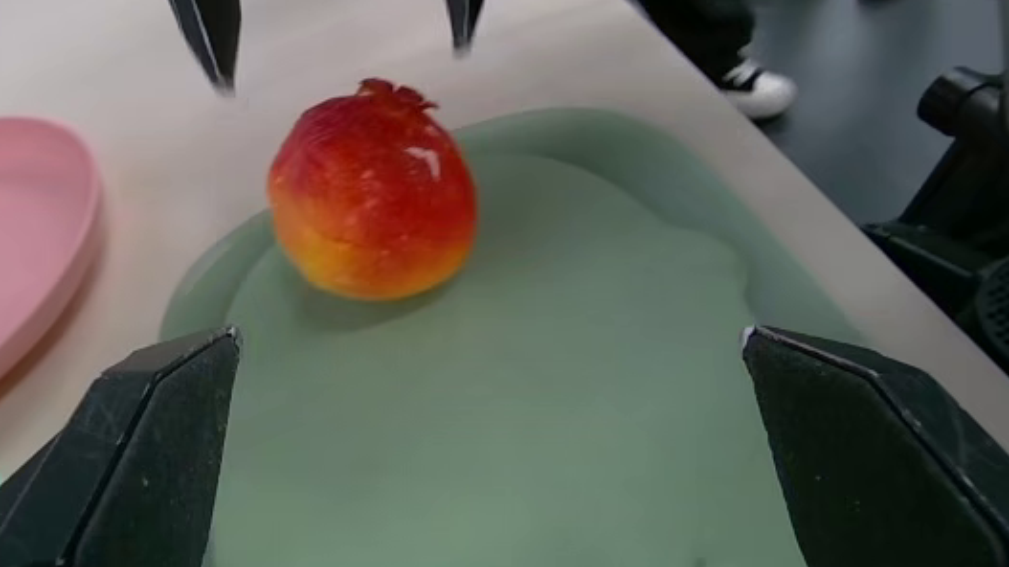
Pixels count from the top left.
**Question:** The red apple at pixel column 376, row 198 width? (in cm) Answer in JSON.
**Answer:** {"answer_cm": 6.1}

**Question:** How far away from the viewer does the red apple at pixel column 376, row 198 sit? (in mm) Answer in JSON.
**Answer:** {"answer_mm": 223}

